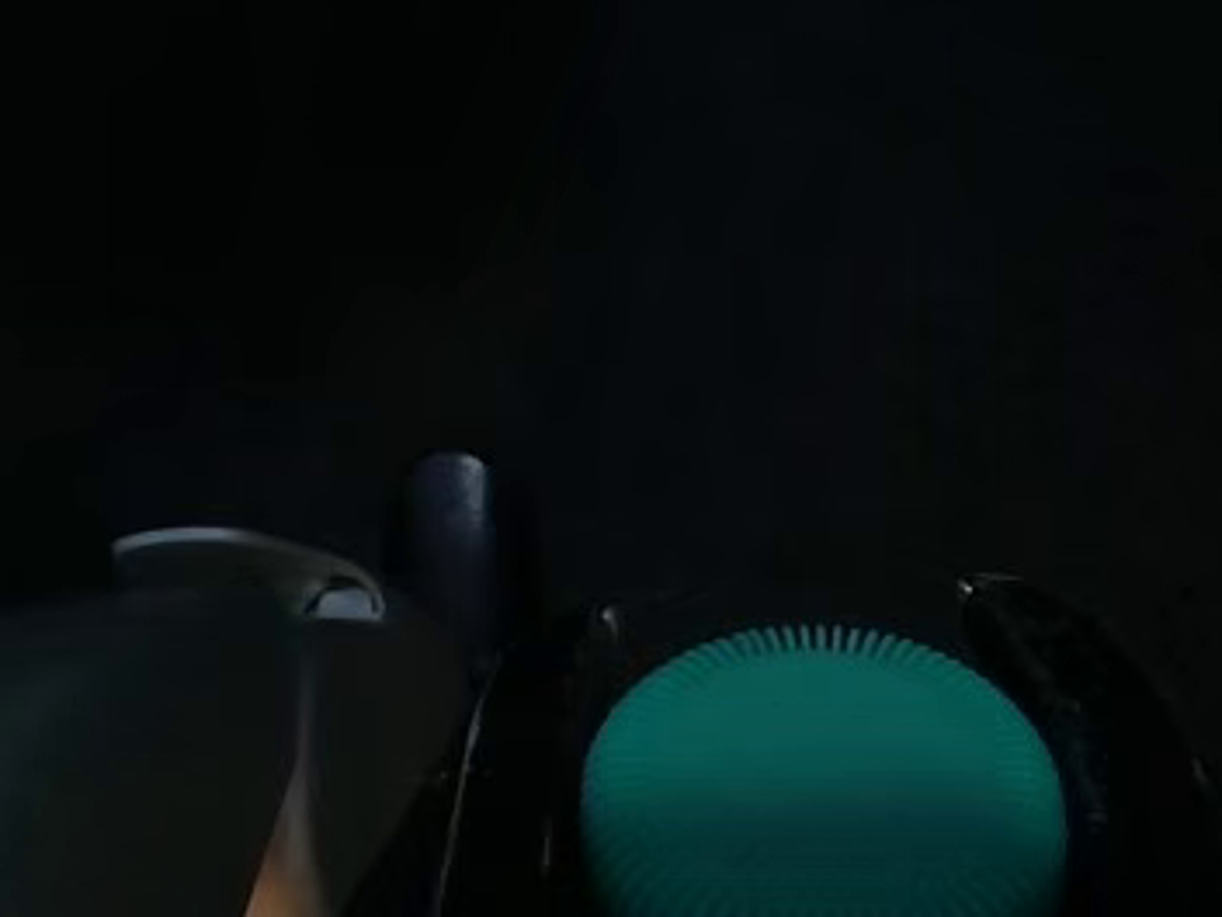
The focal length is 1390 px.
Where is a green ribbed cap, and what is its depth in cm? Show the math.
Position in the image: (821, 818)
Opposite edges: (591, 892), (1057, 892)
Span in pixels = 1057 - 591 = 466 px
Real span ≈ 2.4 cm
Distance from the camera = focal length × real span / span in pixels = 1390 × 2.4 / 466 = 7.2 cm
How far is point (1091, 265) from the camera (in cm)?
61.8
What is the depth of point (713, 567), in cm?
61.7
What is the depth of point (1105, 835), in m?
0.072
